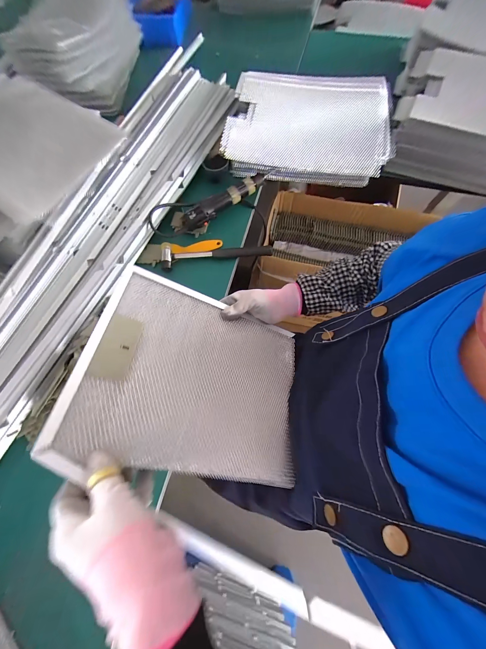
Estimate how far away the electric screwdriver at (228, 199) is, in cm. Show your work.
Edge pixels: (180, 227), (265, 175)
Real span across the line of sight ~ 23.6 cm
Span in the image = sqrt((265 - 180)**2 + (227 - 175)**2) = 100 px
Focal length ~ 240 px
Distance from the camera = focal length * real span / span in the image = 240 * 23.6 / 100 = 56.6 cm
